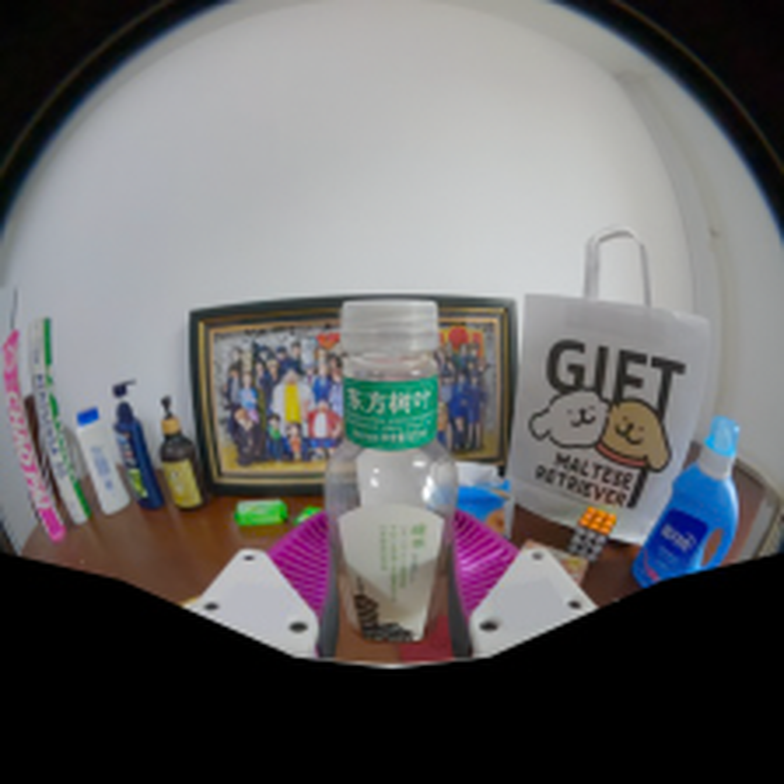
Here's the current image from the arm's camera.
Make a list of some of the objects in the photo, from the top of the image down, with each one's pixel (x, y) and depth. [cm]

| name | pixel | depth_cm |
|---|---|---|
| framed group photo | [267, 383] | 49.7 |
| white gift bag | [607, 400] | 33.9 |
| amber pump bottle | [183, 474] | 40.8 |
| green soap package | [250, 512] | 42.2 |
| rubik's cube | [596, 526] | 31.0 |

